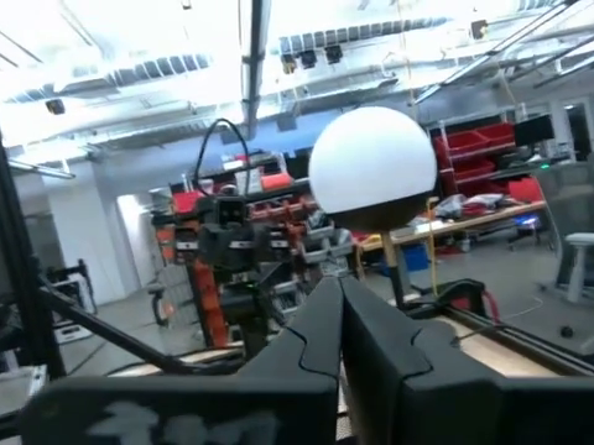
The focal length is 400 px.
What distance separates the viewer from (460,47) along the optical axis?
16.821 feet

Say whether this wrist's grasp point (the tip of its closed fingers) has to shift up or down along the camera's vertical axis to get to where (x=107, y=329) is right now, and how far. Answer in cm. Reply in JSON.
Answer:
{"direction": "down", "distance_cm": 17.0}

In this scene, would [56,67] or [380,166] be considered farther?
[56,67]

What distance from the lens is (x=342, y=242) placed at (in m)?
2.36

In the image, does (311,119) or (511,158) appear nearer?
(511,158)

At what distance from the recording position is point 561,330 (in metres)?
2.30

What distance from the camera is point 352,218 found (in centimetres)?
59.0

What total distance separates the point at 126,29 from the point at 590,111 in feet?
18.13

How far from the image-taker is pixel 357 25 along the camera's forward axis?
4408 mm

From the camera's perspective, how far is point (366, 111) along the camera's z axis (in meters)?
0.60

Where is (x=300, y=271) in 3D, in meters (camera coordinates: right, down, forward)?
(0.019, 0.294, 2.409)

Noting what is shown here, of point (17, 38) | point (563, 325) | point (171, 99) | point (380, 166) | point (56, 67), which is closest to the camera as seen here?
point (380, 166)

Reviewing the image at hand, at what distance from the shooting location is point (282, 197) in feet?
7.85

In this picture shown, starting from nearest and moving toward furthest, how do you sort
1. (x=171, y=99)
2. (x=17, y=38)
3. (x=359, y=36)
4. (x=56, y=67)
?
1. (x=17, y=38)
2. (x=56, y=67)
3. (x=359, y=36)
4. (x=171, y=99)

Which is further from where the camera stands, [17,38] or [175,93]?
[175,93]

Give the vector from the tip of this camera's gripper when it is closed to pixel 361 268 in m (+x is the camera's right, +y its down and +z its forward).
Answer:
(0.404, 0.277, 2.442)

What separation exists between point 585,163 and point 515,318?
1057mm

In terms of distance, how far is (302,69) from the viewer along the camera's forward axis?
5.08 meters

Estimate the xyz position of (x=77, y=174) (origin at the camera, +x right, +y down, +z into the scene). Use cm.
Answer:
(-300.9, -65.3, 545.7)

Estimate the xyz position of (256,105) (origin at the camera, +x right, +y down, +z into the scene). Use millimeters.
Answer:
(-522, -1522, 5208)

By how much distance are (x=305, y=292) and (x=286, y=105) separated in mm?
3514

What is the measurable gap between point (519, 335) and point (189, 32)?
14.624 ft

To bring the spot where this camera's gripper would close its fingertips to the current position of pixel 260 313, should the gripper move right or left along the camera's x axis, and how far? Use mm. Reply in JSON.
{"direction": "left", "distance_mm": 78}

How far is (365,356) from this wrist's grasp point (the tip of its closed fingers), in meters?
0.03

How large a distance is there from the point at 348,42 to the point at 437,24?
1.13m

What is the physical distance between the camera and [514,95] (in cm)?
522.0

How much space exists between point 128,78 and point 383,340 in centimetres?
516.6
